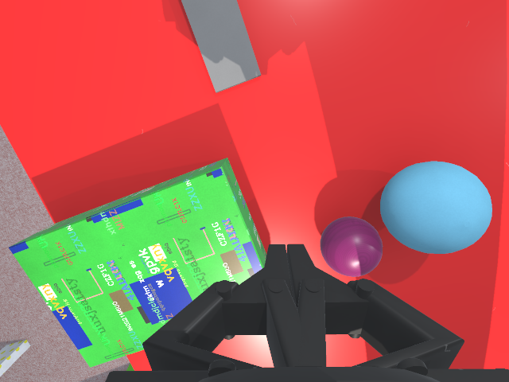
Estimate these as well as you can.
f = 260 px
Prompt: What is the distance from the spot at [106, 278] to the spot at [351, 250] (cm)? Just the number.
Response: 15.1

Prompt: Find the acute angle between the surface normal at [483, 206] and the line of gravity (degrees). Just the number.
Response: 28

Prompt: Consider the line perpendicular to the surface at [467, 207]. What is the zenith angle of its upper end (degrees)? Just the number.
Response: 20

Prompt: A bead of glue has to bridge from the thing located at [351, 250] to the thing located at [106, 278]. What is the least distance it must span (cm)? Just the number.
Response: 3.8

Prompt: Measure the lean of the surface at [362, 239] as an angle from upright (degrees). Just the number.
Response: 52

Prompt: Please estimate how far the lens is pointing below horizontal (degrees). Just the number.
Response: 75

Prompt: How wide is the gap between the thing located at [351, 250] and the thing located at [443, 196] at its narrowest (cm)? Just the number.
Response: 0.6

